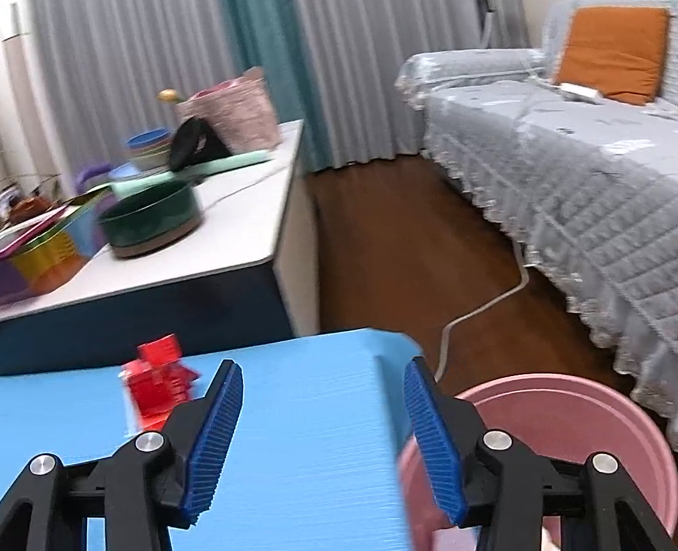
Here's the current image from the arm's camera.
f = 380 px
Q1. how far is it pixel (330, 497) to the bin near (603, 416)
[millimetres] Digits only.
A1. 269

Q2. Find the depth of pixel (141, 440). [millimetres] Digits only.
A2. 73

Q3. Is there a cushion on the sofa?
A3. Yes, there is.

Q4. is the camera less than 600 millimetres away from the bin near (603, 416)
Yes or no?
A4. yes

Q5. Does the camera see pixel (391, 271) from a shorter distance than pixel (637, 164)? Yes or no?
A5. no

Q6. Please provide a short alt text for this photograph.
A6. Robot gripper above a table in a living room

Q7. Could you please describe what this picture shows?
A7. The picture shows a gripper with two blue-padded fingers in front of a blue surface holding a crumpled red item, with a pink round container to the right and a cluttered white-topped counter, grey curtains and a covered sofa in the background.

